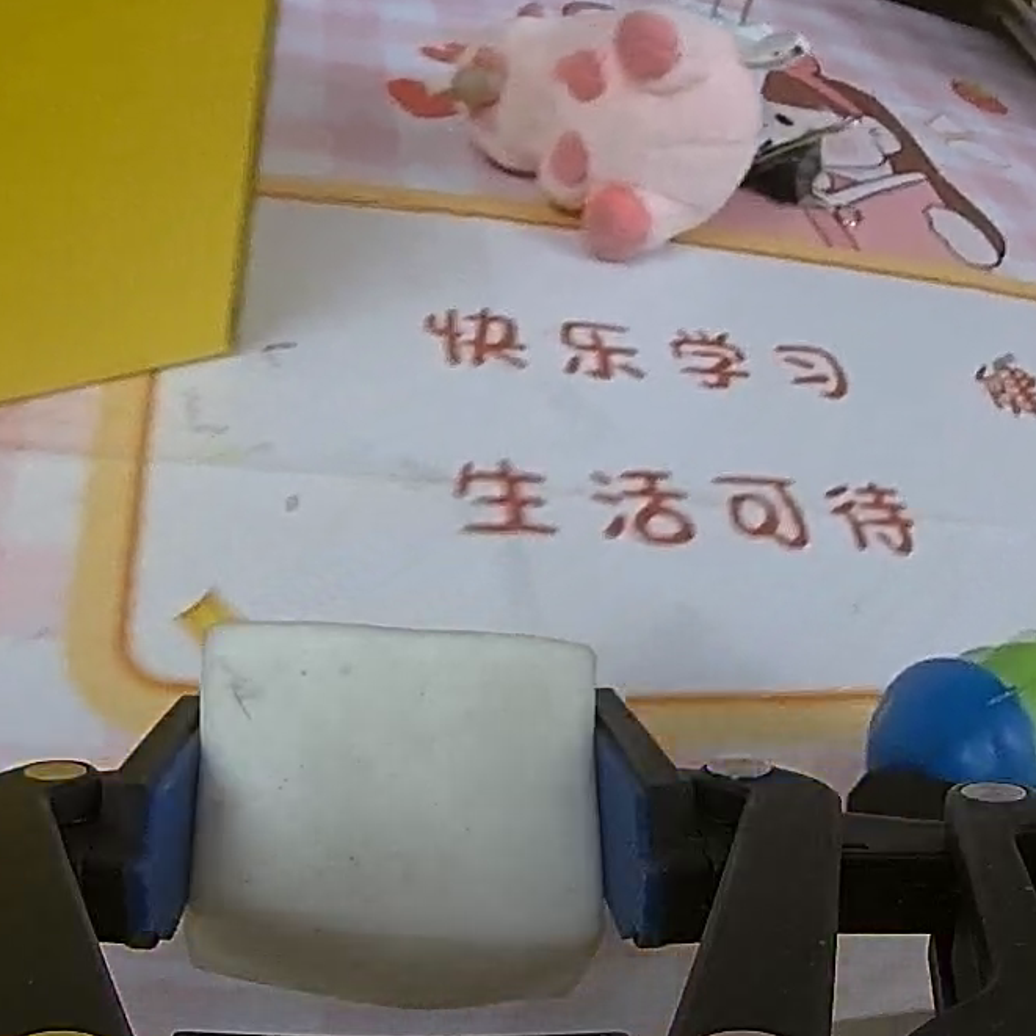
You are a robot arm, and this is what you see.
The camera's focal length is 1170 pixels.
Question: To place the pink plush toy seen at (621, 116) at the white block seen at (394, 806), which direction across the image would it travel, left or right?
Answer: Left.

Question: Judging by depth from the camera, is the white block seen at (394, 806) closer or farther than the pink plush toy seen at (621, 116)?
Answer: Closer.

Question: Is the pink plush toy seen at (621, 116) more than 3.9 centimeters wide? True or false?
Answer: True.

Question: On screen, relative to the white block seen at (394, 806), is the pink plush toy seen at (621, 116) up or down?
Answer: Up.

